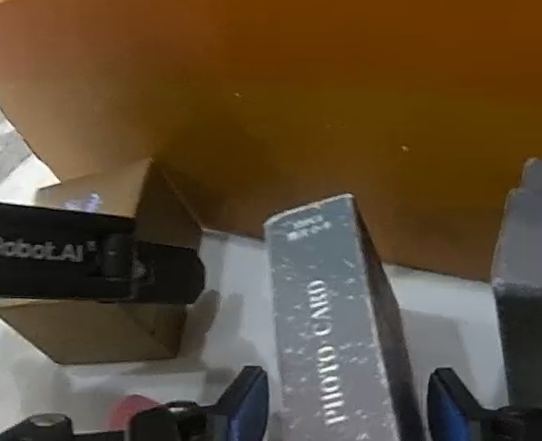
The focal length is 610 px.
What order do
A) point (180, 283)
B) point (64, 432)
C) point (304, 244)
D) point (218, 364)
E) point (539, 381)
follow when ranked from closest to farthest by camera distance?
point (64, 432), point (539, 381), point (304, 244), point (180, 283), point (218, 364)

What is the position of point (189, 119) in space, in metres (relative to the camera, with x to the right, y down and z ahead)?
(-0.025, -0.030, 0.184)

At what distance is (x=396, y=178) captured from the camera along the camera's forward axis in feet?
0.525

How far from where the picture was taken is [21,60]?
20.3 centimetres

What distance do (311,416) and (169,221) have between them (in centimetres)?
11.6

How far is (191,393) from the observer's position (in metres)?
0.199

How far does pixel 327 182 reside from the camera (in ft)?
0.578

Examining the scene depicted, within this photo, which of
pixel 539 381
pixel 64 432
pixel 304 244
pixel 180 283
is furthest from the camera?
pixel 180 283

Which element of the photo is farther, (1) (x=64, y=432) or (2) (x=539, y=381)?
(2) (x=539, y=381)

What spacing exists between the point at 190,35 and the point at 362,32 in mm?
49

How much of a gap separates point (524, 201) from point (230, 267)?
135mm

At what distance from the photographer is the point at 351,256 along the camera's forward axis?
0.139 metres

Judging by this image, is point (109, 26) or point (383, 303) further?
point (109, 26)

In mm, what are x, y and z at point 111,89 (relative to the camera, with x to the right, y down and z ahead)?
(-52, -42, 190)

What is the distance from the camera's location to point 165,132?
19.5 cm

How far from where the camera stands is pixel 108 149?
22.4 centimetres

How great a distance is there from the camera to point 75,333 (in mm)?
202

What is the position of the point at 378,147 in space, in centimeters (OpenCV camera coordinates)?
(2.7, -1.9, 15.3)

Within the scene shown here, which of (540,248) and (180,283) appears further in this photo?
(180,283)

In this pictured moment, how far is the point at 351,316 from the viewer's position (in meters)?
0.129

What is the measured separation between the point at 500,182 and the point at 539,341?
4.5 cm

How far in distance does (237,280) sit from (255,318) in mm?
20

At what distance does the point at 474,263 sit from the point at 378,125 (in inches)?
2.28
